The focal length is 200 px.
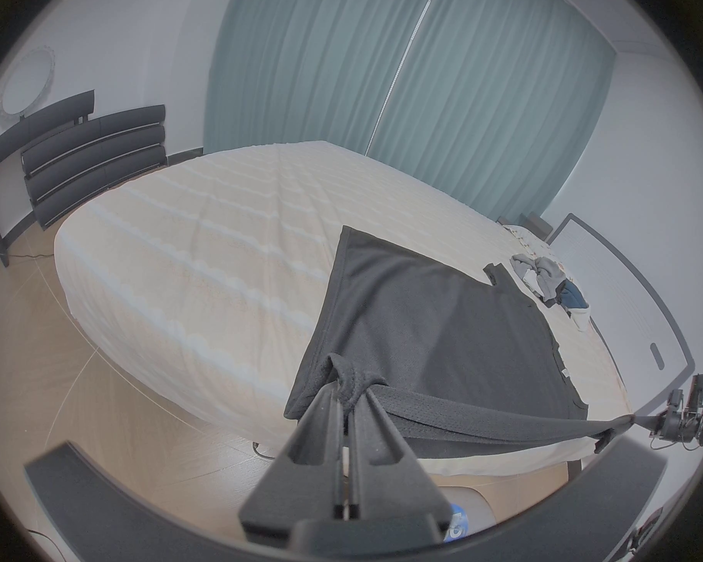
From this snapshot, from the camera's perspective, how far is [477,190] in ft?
4.79

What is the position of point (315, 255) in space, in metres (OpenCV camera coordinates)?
(-0.052, -0.037, 0.285)

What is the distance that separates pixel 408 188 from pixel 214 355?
967 mm

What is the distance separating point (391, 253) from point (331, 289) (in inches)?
5.97

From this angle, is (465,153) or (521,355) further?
(465,153)

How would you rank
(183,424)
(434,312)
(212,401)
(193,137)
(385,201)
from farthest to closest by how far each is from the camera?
(193,137) > (385,201) > (183,424) > (434,312) > (212,401)

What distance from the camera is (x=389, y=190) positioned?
0.70 metres

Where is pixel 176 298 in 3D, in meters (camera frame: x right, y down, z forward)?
(-0.177, 0.017, 0.160)

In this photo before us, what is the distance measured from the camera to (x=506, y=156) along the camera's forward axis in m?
1.22

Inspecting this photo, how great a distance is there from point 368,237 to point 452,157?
1.55 metres

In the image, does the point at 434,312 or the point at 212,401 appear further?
the point at 434,312

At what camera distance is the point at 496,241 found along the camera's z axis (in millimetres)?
837

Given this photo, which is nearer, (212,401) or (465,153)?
(212,401)

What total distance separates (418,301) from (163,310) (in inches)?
12.01

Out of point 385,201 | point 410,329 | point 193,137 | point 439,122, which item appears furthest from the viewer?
point 193,137

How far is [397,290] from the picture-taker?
278 millimetres

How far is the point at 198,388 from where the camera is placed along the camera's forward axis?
0.15 meters

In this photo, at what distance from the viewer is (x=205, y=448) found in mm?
312

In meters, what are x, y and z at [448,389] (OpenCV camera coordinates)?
(0.103, 0.115, 0.184)

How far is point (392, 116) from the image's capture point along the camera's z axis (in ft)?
4.08

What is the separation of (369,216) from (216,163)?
0.44 m

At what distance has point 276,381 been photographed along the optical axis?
0.15m

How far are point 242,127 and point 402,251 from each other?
2.14 m
